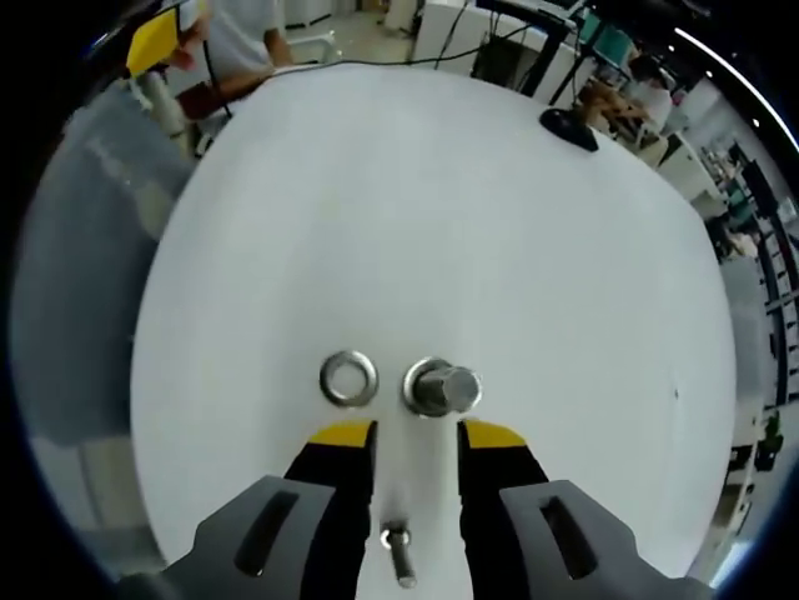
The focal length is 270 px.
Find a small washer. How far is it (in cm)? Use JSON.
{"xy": [347, 356], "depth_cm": 15.9}
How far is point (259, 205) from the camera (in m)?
0.182
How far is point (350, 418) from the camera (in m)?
0.150
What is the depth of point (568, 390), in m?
0.174
